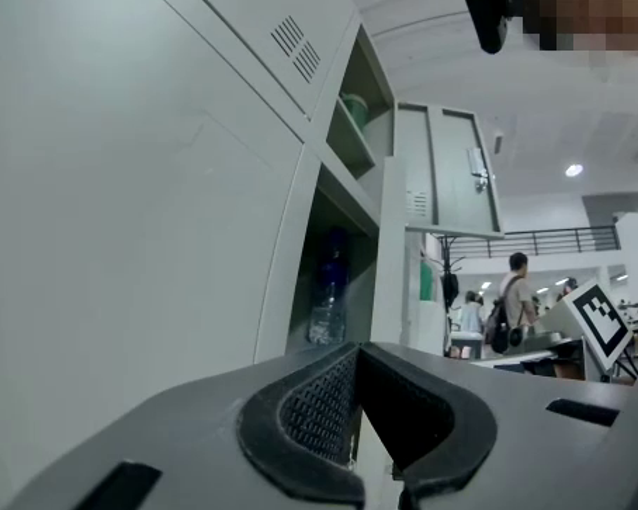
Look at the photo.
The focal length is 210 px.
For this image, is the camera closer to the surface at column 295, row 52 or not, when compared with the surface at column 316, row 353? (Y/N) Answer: N
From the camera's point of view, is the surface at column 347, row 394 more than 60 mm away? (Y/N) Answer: Y
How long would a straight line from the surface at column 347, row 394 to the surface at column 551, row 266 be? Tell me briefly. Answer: roughly 6932 mm
